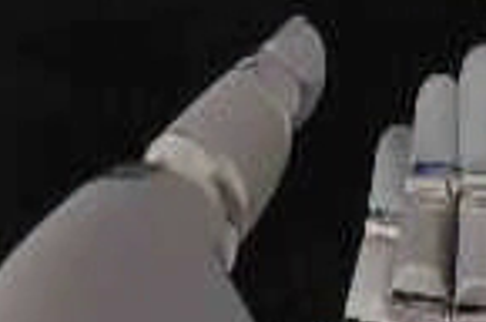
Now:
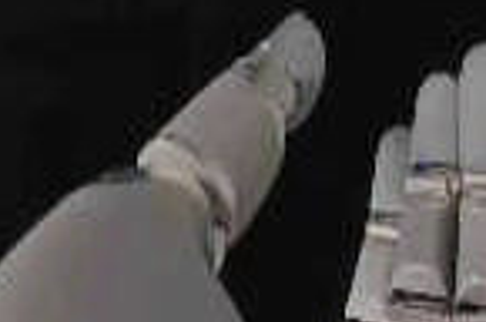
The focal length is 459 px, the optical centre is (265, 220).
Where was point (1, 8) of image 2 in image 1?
[3, 4]
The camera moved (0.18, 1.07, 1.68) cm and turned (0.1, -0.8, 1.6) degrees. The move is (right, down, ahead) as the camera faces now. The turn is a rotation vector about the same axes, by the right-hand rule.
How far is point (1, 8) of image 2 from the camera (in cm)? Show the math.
In image 1: (3, 4)
Lens distortion: too large to triangulate
Estimated depth ≈ 102.1 cm
